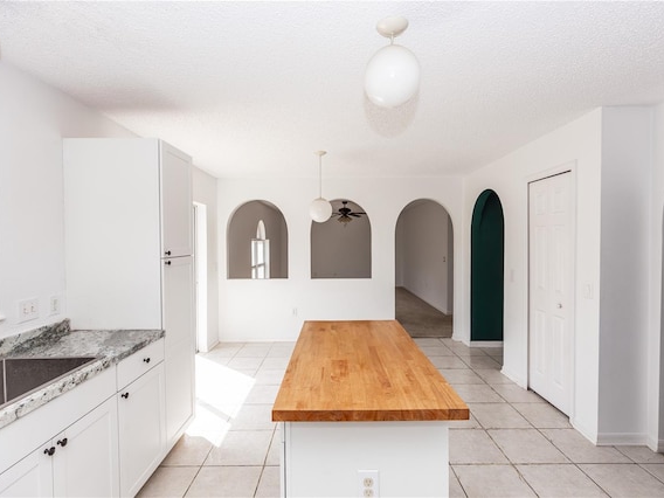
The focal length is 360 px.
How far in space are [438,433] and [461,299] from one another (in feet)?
13.7

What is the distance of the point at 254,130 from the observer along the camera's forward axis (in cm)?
313

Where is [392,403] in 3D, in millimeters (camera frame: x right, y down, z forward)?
(237, 608, 1404)

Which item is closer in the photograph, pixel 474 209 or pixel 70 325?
pixel 70 325

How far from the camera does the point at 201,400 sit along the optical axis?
3.51 m

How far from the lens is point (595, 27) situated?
1.62 meters

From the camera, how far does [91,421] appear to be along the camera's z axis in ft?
5.59

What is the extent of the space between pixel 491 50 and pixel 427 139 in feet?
5.33

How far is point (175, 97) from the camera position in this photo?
245 centimetres

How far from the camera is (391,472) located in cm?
146

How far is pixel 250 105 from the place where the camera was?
2.58 meters

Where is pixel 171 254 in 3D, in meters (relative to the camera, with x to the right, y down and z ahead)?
(-1.10, 0.04, 2.49)

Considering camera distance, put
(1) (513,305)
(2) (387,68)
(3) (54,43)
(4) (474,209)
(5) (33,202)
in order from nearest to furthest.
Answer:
(2) (387,68)
(3) (54,43)
(5) (33,202)
(1) (513,305)
(4) (474,209)

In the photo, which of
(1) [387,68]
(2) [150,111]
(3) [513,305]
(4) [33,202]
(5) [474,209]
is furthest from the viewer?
(5) [474,209]

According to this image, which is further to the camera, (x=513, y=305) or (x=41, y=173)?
(x=513, y=305)

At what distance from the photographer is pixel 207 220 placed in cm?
504

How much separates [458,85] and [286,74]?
1068 millimetres

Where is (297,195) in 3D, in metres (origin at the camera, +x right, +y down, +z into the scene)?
(-0.52, -0.80, 5.44)

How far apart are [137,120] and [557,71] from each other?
3.00 metres

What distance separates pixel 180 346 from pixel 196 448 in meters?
0.77

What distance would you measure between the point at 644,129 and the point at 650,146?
0.45ft

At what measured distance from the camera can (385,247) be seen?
544 centimetres
